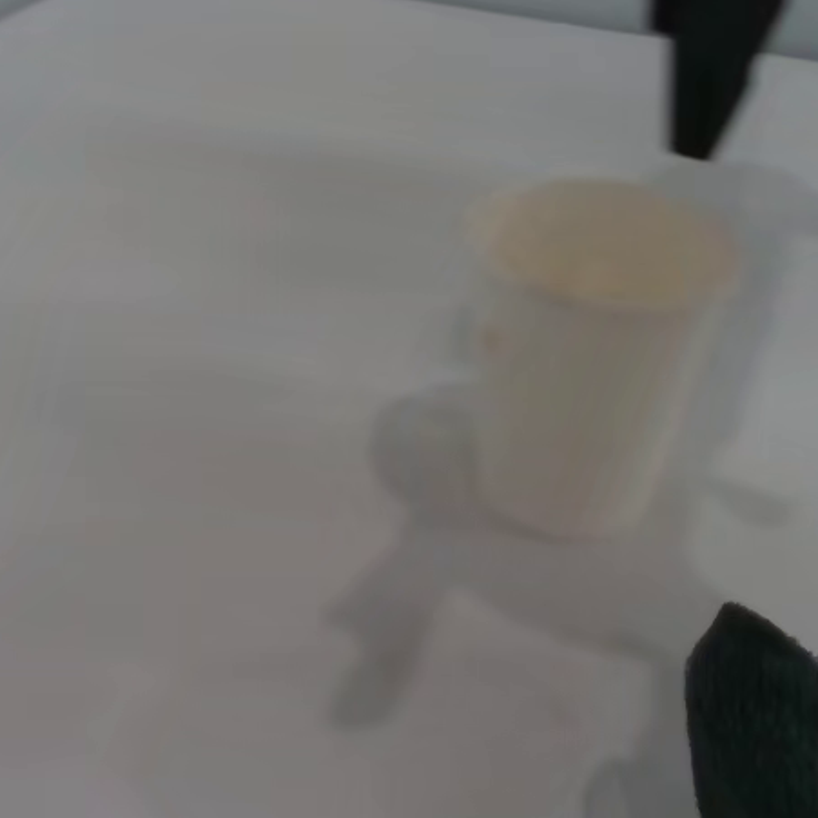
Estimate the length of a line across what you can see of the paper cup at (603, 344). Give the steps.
Physical size ~ 10.2 cm
Edge pixels: (597, 535), (609, 179)
Apparent size = sqrt((609 - 597)**2 + (535 - 179)**2) = 356 px
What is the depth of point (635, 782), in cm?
25.0
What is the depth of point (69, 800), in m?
0.230
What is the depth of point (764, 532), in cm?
32.7
